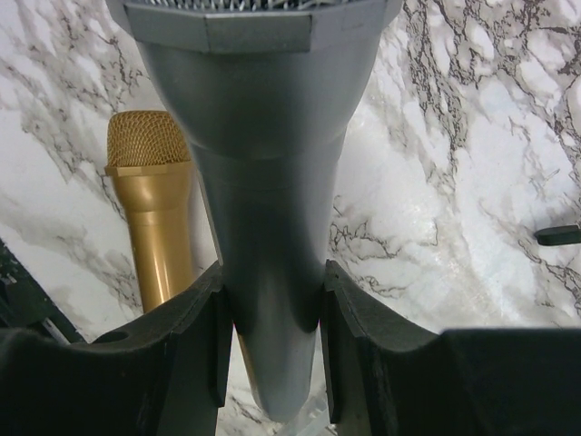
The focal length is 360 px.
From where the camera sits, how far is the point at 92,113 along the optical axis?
0.233m

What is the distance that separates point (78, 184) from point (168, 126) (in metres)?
0.096

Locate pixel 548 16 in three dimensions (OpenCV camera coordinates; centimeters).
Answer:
(14.4, -11.4, 19.9)

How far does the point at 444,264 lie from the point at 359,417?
184mm

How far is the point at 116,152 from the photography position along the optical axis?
19.0cm

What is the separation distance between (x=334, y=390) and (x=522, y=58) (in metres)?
0.214

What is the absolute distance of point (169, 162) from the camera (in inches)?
7.70

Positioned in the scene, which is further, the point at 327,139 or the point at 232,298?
the point at 232,298

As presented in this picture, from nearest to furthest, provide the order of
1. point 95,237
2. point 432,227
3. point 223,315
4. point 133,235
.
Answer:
point 223,315 → point 133,235 → point 432,227 → point 95,237

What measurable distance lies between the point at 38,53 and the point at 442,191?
274 mm

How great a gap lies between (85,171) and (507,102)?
0.272m

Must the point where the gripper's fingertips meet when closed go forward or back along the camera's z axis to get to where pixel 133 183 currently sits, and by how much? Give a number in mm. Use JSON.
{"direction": "forward", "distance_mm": 42}

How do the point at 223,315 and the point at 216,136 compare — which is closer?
the point at 216,136

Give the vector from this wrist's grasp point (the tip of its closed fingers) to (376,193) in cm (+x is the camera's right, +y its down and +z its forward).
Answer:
(5.9, -3.6, 7.7)

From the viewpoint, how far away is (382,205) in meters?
0.227

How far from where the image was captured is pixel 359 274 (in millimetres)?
238

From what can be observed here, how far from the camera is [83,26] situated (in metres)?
0.222

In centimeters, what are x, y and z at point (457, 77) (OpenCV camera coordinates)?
(9.7, -8.4, 20.9)

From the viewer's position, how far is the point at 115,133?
0.189 m

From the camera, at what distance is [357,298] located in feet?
0.317

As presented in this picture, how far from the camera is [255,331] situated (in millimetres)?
120

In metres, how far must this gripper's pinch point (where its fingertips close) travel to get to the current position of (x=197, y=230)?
0.110

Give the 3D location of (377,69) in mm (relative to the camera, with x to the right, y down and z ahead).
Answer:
(50, -90, 212)

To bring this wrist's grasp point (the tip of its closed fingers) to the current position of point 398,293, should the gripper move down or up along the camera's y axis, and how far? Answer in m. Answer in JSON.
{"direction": "down", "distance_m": 0.030}

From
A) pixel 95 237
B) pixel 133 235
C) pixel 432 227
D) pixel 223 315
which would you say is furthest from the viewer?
pixel 95 237

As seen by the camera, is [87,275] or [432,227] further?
[87,275]

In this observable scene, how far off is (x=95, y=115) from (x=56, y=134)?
0.104ft
